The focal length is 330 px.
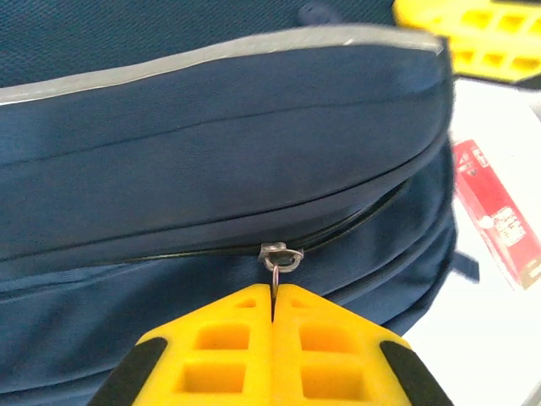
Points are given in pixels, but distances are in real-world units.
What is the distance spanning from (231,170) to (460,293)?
11.92 inches

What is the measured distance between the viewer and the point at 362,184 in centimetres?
9.3

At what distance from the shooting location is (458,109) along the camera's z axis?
1.323 feet

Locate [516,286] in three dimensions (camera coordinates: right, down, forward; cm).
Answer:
(25.1, 8.6, 33.4)

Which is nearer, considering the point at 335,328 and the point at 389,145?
the point at 335,328

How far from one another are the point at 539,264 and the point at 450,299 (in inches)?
5.22

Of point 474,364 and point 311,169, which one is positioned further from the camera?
point 474,364

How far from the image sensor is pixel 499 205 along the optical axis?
35.5 cm

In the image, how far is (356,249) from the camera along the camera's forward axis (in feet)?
0.34

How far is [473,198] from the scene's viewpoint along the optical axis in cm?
34.6

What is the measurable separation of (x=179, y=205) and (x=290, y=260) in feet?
0.11

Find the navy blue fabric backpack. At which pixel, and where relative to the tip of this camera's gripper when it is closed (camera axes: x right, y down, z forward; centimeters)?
(211, 161), offset (-1.6, -4.0, -0.8)

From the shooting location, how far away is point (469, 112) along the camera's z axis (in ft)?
1.35

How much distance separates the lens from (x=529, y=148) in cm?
42.9

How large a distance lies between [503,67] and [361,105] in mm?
89

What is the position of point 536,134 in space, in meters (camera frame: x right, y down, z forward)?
(0.364, -0.091, 0.446)

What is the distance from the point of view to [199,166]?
8.7 cm
